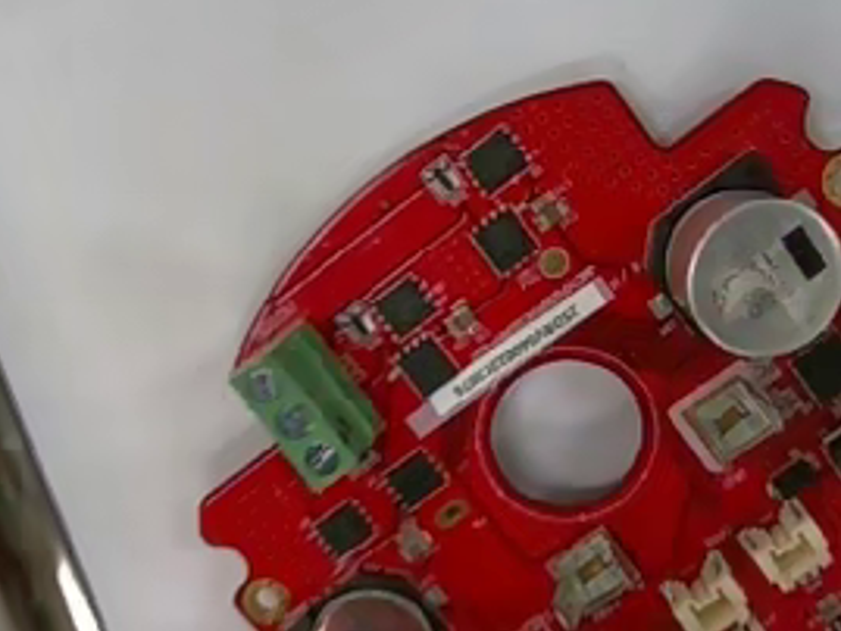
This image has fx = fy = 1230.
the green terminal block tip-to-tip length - 0.017 m.
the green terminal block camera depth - 0.135 m.
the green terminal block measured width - 0.011 m.
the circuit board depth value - 0.141 m.
